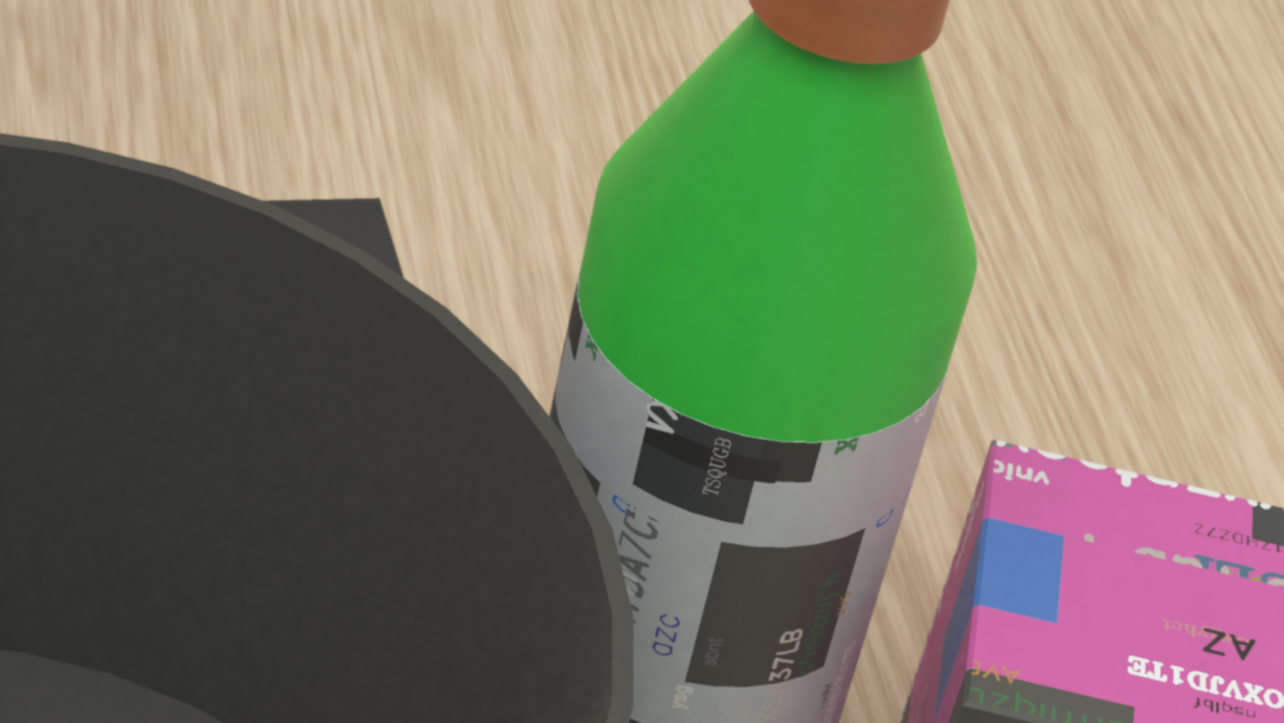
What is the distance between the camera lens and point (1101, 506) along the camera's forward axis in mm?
557

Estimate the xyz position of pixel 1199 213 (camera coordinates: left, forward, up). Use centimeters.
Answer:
(-13.0, 75.6, 3.4)

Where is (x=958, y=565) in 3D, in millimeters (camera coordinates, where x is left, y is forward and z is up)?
(-56, 572, -36)

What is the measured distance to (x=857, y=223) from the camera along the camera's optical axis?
485 mm

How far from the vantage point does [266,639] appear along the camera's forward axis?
56.1 cm

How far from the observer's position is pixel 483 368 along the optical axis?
494 mm

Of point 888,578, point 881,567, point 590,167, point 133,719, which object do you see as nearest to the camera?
point 881,567

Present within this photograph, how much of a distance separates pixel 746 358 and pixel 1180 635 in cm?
9.7

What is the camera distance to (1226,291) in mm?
735

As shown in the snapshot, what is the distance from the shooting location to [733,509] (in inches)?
20.07

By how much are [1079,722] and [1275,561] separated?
59 mm

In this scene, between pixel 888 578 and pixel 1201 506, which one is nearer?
pixel 1201 506

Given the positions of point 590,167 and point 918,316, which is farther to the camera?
point 590,167

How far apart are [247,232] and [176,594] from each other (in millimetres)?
82

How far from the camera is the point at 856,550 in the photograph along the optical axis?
1.724 ft

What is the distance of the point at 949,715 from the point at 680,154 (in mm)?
107

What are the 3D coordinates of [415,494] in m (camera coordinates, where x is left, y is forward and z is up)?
(0.036, 0.519, -0.021)

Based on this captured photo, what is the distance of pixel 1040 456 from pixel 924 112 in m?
0.096

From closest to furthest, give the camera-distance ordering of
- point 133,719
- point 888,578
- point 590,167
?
point 133,719
point 888,578
point 590,167

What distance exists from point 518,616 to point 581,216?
225 millimetres

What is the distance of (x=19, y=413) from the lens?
1.796 ft

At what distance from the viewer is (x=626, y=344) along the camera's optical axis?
502mm
